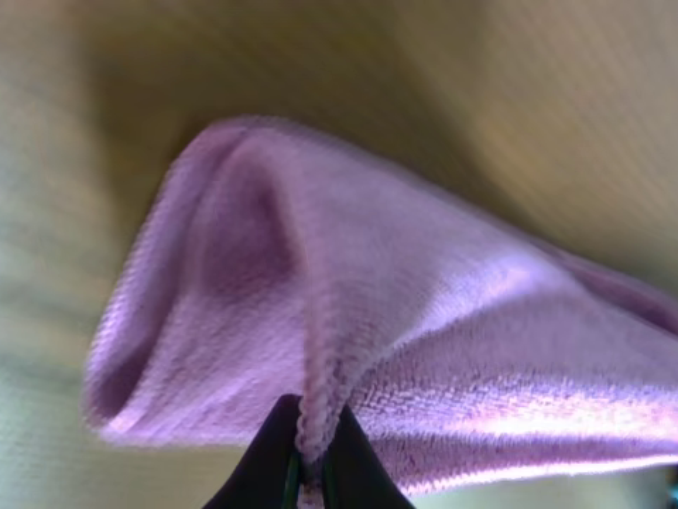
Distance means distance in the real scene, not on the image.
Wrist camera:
Prompt: What is the distance between pixel (664, 168) and pixel (423, 61), measured point to point?
Response: 0.164 m

Prompt: the depth at pixel (439, 36)?
Response: 0.142 m

Prompt: I want to know how far pixel (647, 409) is from the camera.
Response: 0.244 m

Prompt: Has pixel (229, 187) got more than 0.3 m of space between it and the camera? (yes/no)
Response: no

Prompt: What is the direct line distance between pixel (60, 375) and pixel (439, 36)?
Response: 0.149 m

Prompt: Pixel (423, 61) closer than 0.1 m to the lens? (yes/no)
Response: no

Prompt: What distance is pixel (180, 458) from the camera at?
Response: 0.154 m

